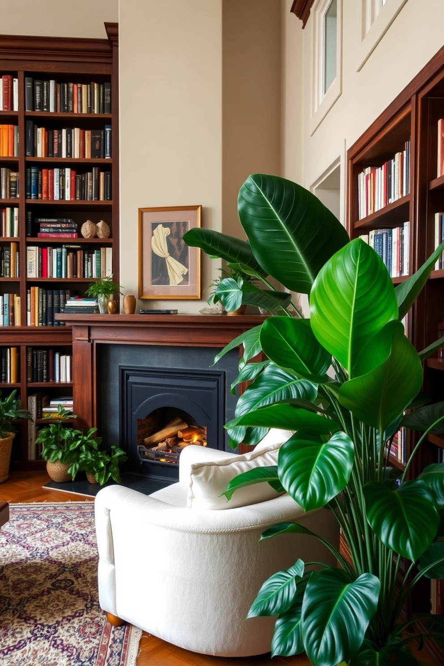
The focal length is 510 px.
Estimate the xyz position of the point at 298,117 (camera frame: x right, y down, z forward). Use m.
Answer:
(0.54, -1.51, 3.61)

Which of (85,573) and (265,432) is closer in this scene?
(265,432)

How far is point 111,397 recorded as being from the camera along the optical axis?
3822mm

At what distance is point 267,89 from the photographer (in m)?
4.04

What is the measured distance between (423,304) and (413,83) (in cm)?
77

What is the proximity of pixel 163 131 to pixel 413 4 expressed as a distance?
2.23 metres

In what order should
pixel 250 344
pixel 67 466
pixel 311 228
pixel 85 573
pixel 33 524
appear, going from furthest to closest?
1. pixel 67 466
2. pixel 33 524
3. pixel 85 573
4. pixel 250 344
5. pixel 311 228

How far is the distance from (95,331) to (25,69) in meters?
2.07

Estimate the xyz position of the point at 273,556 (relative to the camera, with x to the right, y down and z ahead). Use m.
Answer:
(0.17, 0.75, 1.72)

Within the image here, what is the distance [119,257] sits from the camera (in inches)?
157

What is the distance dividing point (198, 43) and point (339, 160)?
1.66m

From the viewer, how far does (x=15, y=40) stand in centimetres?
383

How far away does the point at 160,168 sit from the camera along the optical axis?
3.72 m

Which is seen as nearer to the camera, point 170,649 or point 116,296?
point 170,649

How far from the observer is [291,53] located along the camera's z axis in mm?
3734

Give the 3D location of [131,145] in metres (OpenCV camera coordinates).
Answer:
(-0.66, -1.36, 3.73)

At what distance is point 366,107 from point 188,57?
1.89m

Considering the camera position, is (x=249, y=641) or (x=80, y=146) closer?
(x=249, y=641)

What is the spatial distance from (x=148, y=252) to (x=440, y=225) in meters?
2.38

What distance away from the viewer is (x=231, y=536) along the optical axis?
1.68 meters

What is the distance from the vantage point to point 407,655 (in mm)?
1143

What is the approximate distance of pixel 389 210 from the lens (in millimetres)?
2080

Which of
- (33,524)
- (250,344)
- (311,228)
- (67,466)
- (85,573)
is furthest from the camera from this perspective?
(67,466)
